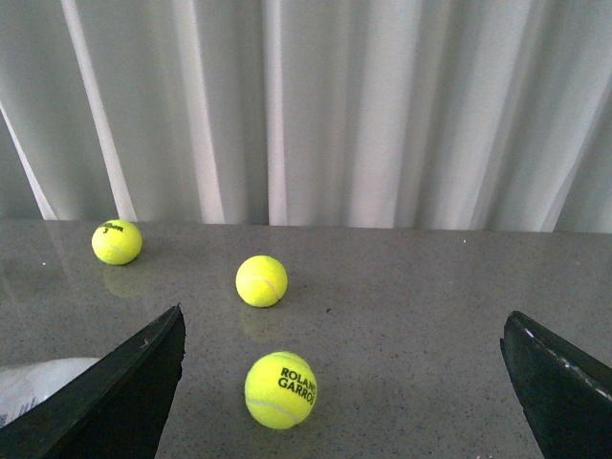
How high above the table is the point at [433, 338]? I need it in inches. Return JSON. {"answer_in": 0.0}
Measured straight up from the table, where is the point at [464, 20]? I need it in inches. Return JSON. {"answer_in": 13.5}
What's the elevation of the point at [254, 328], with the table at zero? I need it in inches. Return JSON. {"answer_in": 0.0}
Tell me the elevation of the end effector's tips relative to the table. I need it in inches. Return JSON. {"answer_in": 10.8}
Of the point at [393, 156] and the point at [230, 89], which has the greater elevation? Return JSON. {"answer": "point at [230, 89]"}
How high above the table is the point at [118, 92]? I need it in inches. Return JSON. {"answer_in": 9.1}
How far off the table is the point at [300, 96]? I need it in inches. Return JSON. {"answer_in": 9.0}
